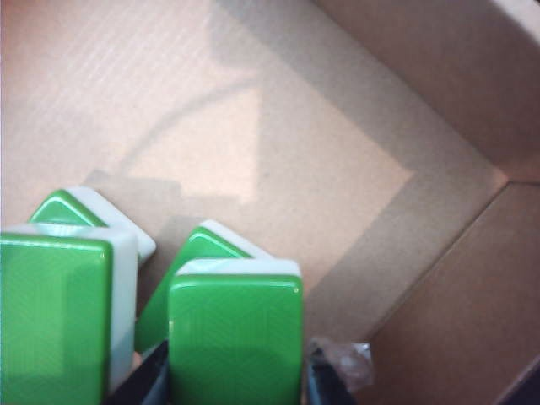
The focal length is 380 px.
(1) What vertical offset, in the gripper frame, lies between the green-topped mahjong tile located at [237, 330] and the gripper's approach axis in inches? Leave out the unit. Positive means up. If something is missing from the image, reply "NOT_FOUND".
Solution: 0.4
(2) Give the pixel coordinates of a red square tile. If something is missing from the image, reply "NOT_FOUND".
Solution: NOT_FOUND
